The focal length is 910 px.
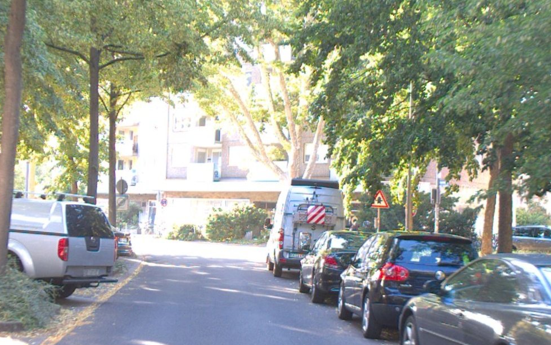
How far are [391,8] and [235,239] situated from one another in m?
37.8

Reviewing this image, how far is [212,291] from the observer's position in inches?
785

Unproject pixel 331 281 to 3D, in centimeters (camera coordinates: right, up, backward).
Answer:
(107, -200, -1745)

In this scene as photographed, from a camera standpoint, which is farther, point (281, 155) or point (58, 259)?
point (281, 155)

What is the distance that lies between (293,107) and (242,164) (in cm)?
1567

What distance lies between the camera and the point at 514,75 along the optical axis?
1296 cm

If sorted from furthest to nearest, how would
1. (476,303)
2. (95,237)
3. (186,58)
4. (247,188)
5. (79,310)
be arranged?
1. (247,188)
2. (186,58)
3. (95,237)
4. (79,310)
5. (476,303)

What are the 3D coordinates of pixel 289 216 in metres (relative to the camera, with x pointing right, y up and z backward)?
(0.40, -1.23, -26.16)

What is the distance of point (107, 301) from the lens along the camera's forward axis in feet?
54.9

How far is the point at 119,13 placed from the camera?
23.7m

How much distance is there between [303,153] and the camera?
65.2m

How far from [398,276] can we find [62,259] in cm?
621

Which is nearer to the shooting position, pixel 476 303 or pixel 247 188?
pixel 476 303

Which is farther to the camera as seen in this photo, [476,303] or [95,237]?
[95,237]

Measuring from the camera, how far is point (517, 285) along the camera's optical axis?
7587mm

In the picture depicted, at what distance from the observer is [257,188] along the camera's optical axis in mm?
66018

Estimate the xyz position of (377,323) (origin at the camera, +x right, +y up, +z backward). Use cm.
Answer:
(140, -197, -1245)

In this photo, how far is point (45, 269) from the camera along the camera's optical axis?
15598 millimetres

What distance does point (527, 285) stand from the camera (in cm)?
738

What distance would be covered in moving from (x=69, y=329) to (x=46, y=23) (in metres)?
11.4

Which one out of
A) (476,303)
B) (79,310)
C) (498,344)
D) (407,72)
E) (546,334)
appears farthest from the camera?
(407,72)

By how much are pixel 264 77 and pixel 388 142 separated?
3591cm

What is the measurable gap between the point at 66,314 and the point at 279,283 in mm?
9839
